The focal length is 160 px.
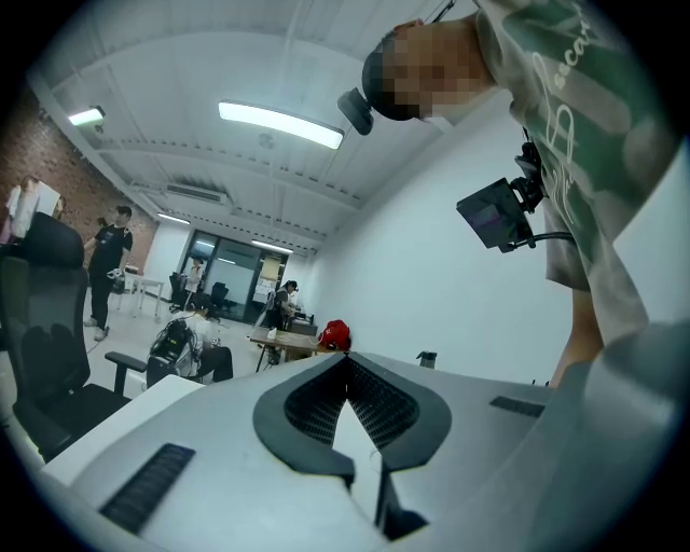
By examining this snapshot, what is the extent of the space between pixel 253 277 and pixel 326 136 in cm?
429.9

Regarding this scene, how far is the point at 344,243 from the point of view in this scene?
2.893m

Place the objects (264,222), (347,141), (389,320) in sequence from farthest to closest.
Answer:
(264,222) > (347,141) > (389,320)

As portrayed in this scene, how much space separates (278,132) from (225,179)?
1.689m

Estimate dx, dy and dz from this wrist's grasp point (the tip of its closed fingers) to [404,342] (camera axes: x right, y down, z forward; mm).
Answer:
(410, 419, 962)

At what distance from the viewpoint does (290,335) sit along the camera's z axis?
1703 millimetres

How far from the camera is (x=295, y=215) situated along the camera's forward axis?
11.345ft

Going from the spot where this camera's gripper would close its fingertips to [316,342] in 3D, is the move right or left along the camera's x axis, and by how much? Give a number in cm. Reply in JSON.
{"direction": "left", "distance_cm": 32.8}

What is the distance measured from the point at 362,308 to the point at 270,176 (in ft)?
7.321

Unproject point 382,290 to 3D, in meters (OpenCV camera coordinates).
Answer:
(0.340, 0.139, 1.498)

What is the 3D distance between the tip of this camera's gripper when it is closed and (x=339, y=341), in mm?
1668

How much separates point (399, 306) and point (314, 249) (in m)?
4.068

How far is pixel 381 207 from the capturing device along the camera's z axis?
1.978 meters

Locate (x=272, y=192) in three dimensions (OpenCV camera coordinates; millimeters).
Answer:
(-1363, -1549, 2702)

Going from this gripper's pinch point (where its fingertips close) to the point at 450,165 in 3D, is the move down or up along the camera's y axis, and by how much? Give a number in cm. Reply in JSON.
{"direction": "up", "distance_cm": 94.1}

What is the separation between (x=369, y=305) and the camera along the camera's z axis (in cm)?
162.6

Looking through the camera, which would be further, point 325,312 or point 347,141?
point 325,312

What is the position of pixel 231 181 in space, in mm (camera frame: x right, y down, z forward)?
(-2149, -1771, 2459)

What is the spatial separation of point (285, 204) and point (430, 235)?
2.968 m

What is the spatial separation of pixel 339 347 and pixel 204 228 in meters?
5.179

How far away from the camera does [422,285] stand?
1085 millimetres

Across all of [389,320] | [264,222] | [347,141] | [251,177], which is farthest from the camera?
[264,222]

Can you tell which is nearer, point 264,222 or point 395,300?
point 395,300

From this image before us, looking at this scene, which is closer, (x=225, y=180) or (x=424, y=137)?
(x=424, y=137)

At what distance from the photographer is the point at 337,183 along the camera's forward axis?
2328mm

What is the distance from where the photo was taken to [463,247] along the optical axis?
0.851 metres

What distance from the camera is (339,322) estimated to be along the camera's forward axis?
183.2cm
